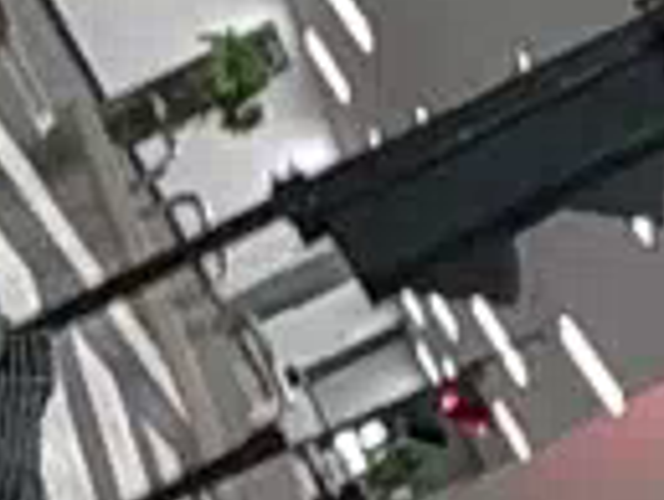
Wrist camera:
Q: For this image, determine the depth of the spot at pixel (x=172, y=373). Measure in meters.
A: 7.60 m
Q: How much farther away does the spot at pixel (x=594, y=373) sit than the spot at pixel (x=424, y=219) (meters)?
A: 4.83 m
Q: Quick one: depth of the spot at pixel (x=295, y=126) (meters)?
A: 9.93 m
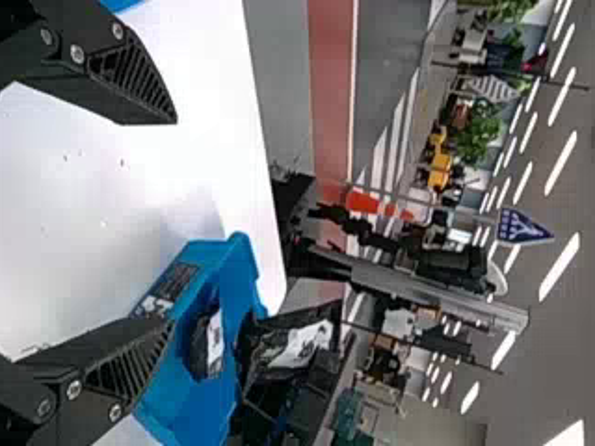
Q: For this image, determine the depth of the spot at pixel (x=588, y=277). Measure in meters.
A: 4.26 m
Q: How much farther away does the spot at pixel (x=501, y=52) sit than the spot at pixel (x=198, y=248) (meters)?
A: 8.46 m
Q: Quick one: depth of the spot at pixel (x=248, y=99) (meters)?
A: 0.59 m
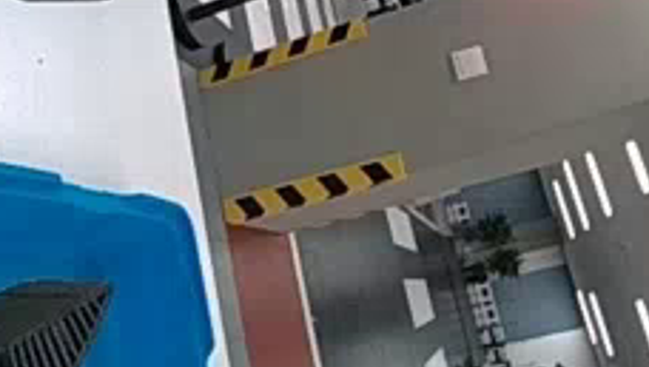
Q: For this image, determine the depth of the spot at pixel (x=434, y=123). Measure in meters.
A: 2.47 m
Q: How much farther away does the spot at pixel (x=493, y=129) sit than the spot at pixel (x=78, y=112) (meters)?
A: 1.87 m
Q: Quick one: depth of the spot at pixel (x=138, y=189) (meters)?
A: 0.60 m
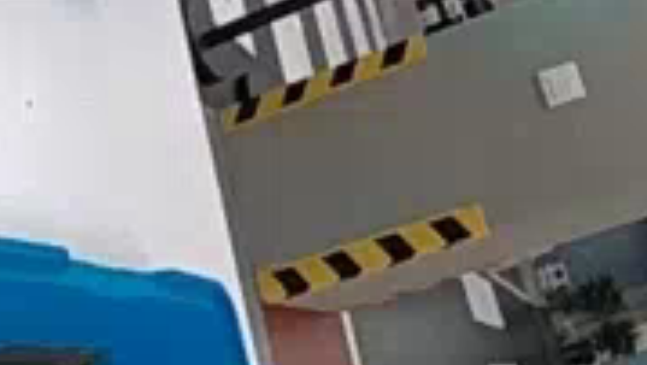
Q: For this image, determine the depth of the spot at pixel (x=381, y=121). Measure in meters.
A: 2.64 m
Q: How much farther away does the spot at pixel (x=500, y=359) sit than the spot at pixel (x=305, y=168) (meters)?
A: 4.88 m
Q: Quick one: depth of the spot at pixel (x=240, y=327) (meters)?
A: 0.50 m
